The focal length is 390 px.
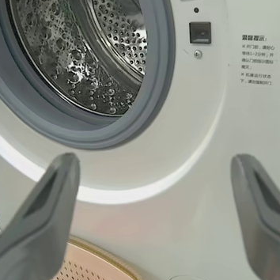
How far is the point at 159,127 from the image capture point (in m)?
0.46

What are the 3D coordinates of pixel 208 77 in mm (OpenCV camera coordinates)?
(68, -63, 399)

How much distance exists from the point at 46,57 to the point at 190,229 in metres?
0.36

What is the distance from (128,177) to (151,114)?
104 millimetres

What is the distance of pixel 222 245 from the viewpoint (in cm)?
46.9

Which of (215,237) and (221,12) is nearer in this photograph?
(221,12)

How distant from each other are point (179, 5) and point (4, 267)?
0.35 metres

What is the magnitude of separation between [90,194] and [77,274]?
150 millimetres

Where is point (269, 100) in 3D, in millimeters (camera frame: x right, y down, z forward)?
(119, -36, 362)

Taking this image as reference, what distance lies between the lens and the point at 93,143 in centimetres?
51.7

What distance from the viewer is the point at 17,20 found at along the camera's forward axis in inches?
23.62

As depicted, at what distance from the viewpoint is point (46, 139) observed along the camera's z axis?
56.1 cm

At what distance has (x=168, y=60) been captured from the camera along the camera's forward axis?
0.41 metres

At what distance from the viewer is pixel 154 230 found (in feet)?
1.69

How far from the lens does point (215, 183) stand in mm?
430
